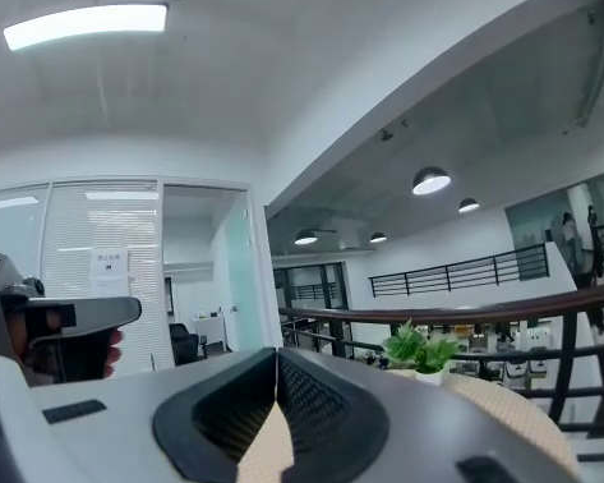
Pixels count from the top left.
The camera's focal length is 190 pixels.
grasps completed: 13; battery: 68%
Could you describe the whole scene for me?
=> This looks like an upper floor of a modern office with white walls and dark railings overlooking a lower area. On the left is a glass-fronted room with blinds and an open door, while a leafy plant in a white pot sits on a table near the railing. Grey and black gripper parts fill the foreground, and a hand holds a dark device at the left edge.
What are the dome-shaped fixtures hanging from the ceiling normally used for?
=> They are lamps used to light up the space below.
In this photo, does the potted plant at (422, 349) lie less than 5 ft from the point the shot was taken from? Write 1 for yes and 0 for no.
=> 1
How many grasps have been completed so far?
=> 13 grasps
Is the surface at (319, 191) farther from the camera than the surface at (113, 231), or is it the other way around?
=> the surface at (319, 191)
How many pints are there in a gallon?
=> There are 8 pints in a gallon.
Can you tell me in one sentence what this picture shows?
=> It shows a wide-angle view of a bright, white-walled office from an upper level, with dark gripper parts in the foreground and a small green plant on a table by a railing.
